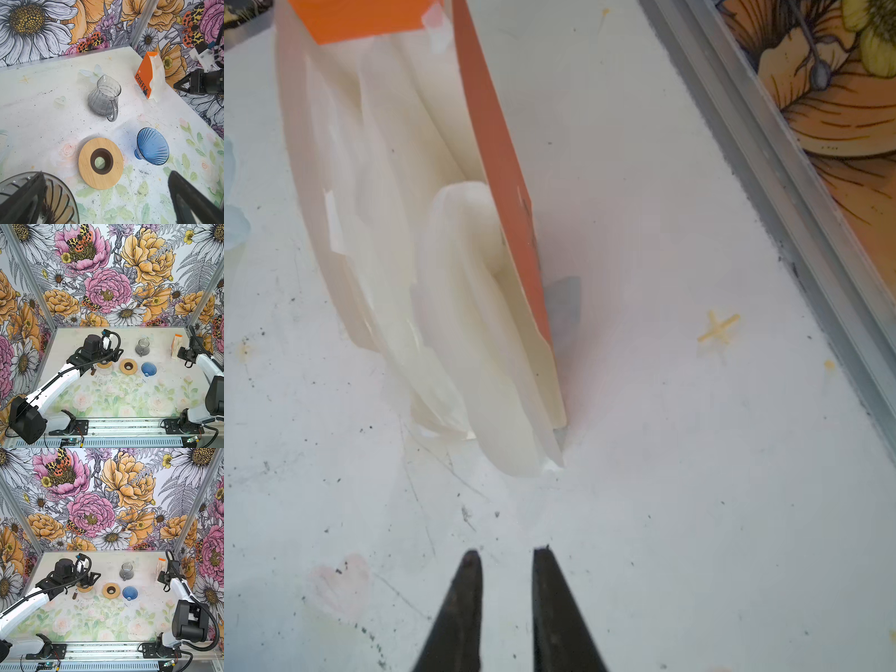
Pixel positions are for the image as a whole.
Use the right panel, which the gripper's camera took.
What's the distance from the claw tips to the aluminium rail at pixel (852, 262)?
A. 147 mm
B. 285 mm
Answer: B
